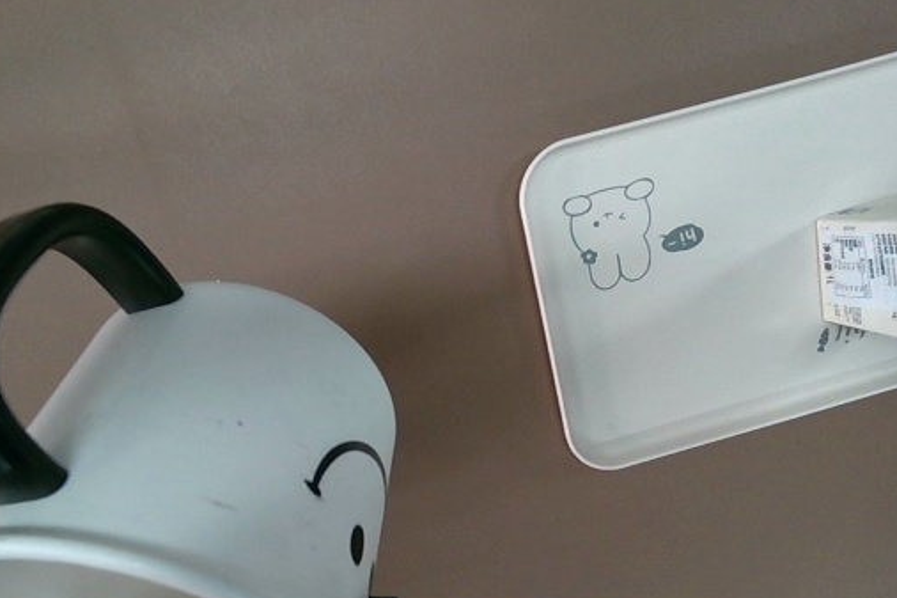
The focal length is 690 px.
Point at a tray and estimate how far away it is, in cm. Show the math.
Pixel: (713, 299)
Endpoints: (724, 99), (808, 414)
Apparent size = sqrt((808 - 724)**2 + (414 - 99)**2) = 326 px
Real size ~ 22.1 cm
Distance = focal length * real size / apparent size = 690 * 22.1 / 326 = 46.8 cm
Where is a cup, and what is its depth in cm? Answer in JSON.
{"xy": [179, 456], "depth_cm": 12.2}
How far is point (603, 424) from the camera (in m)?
0.465
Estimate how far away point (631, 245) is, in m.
0.436
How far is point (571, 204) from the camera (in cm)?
42.4
